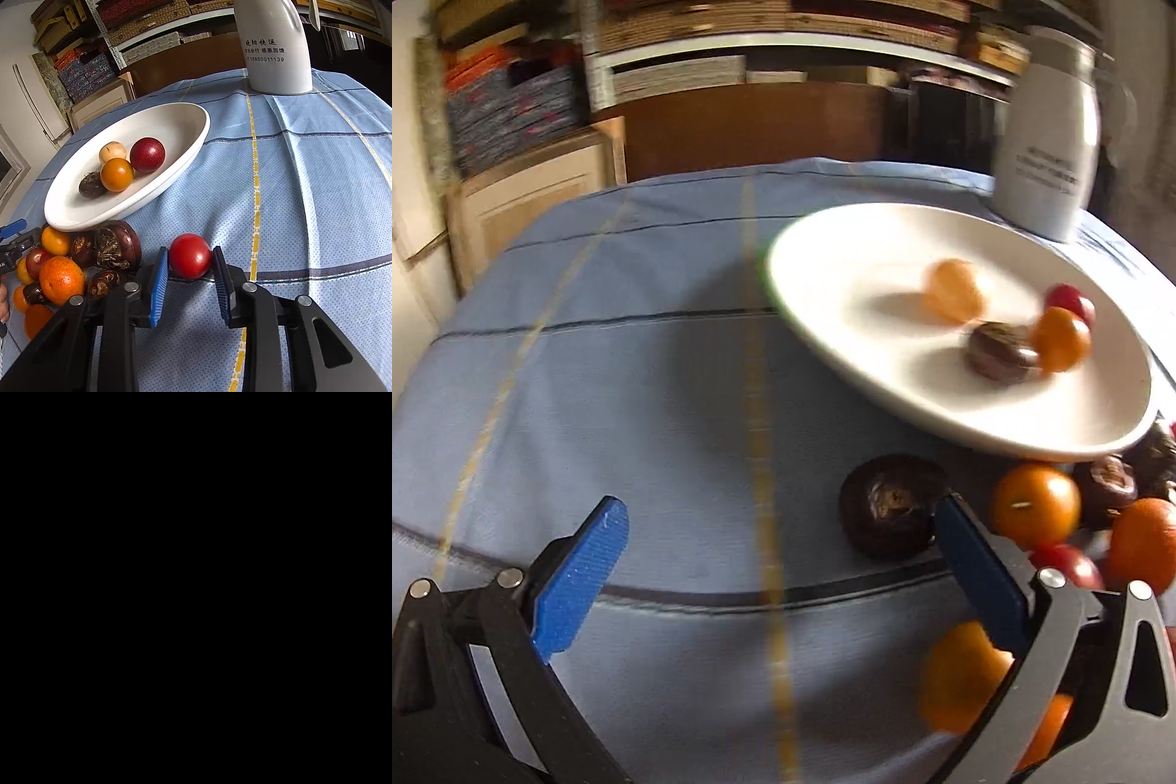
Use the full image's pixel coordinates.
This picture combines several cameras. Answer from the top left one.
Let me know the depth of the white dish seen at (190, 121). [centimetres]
25 centimetres
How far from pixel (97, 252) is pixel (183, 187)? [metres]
0.10 metres
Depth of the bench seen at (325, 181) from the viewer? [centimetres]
14 centimetres
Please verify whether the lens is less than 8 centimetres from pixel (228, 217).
No
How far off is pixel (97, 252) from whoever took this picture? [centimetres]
12 centimetres
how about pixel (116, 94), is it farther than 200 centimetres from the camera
No
